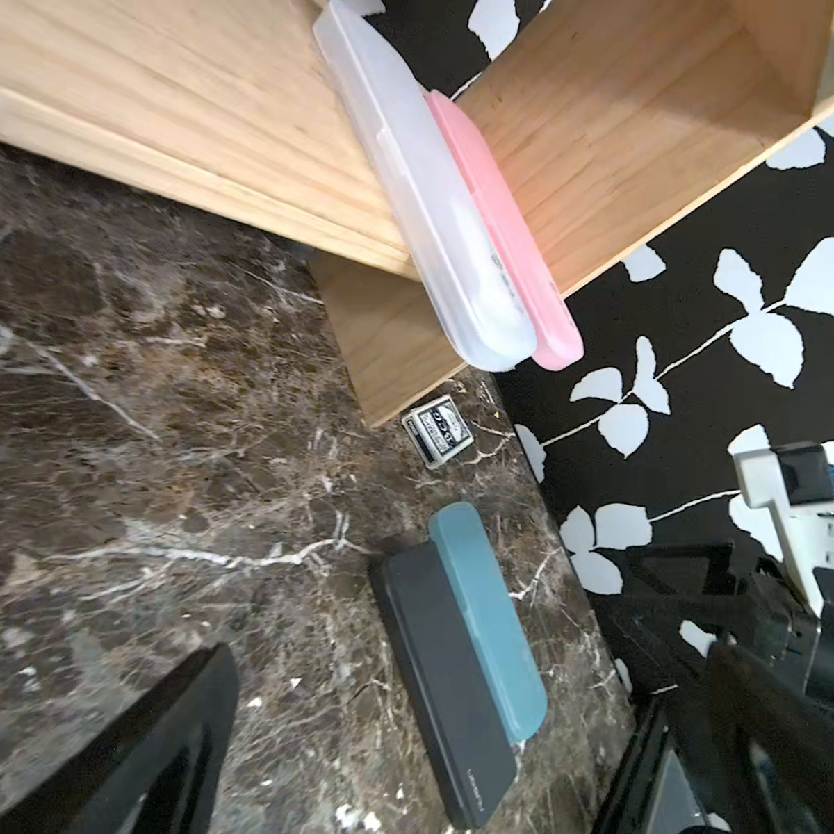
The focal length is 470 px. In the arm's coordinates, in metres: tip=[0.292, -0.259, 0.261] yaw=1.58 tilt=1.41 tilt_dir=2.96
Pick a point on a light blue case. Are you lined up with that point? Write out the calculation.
Light blue case: pixel (459, 536)
Where the gripper would land, going straight down: (43, 826)
Error right in the image: about 0.232 m
Error up in the image: about 0.246 m
Image right, in the arm's axes = (cos(yaw), sin(yaw)) = (cos(1.58), sin(1.58)) = (-0.009, 1.000)
Image up, in the arm's axes = (-sin(yaw), cos(yaw)) = (-1.000, -0.009)
Move = error right * image right + error up * image up = 0.232 * (-0.009, 1.000) + 0.246 * (-1.000, -0.009) = (-0.248, 0.230) m
Goal = tip + move = (0.292, -0.259) + (-0.248, 0.230) = (0.044, -0.029) m
Distance to move = sqrt((-0.248)^2 + 0.230^2) = 0.338 m
Lined up (within 0.02 m)? 0.338 >= 0.02, so no
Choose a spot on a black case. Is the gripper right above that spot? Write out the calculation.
Black case: pixel (459, 719)
Where the gripper would land, going straight down: (43, 826)
Error right in the image: about 0.235 m
Error up in the image: about 0.086 m
Image right, in the arm's axes = (cos(yaw), sin(yaw)) = (cos(1.58), sin(1.58)) = (-0.009, 1.000)
Image up, in the arm's axes = (-sin(yaw), cos(yaw)) = (-1.000, -0.009)
Move = error right * image right + error up * image up = 0.235 * (-0.009, 1.000) + 0.086 * (-1.000, -0.009) = (-0.088, 0.234) m
Goal = tip + move = (0.292, -0.259) + (-0.088, 0.234) = (0.204, -0.025) m
Distance to move = sqrt((-0.088)^2 + 0.234^2) = 0.250 m
Lined up (within 0.02 m)? 0.250 >= 0.02, so no
